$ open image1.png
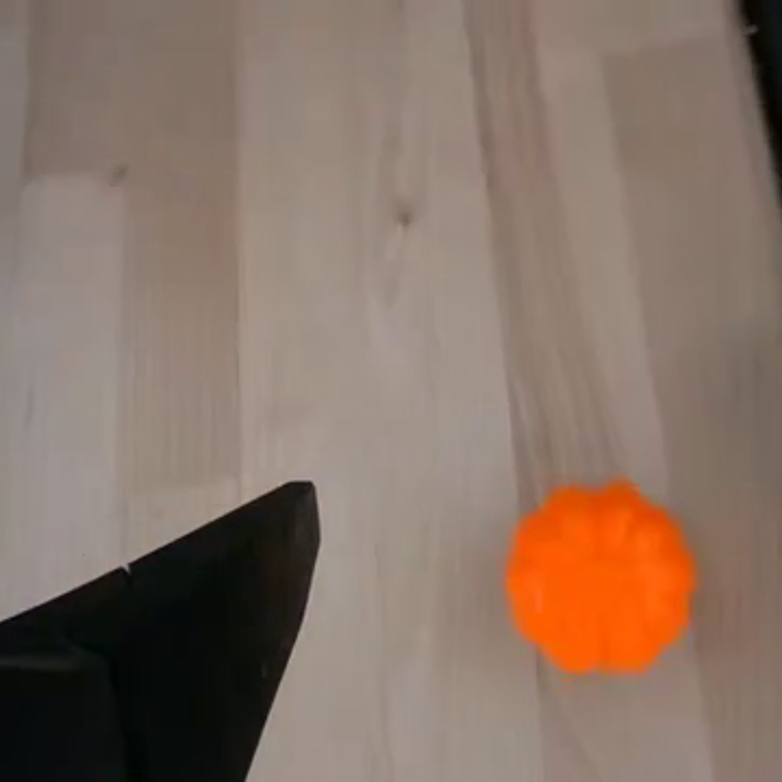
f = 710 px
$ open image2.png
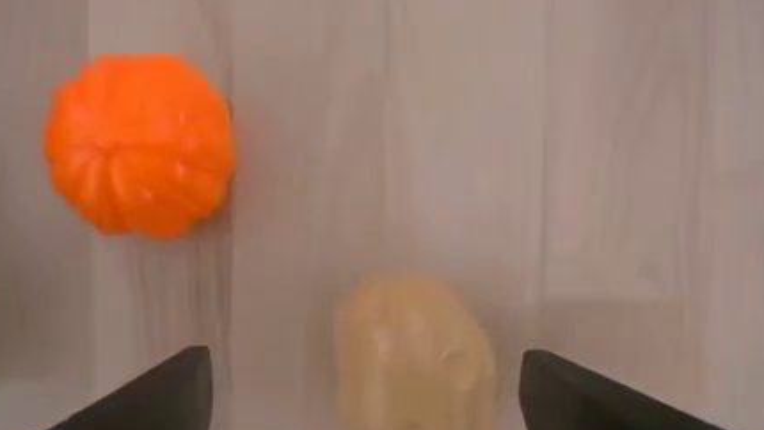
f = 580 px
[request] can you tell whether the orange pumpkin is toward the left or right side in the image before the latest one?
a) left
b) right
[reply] b)
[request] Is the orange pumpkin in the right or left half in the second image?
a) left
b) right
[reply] a)
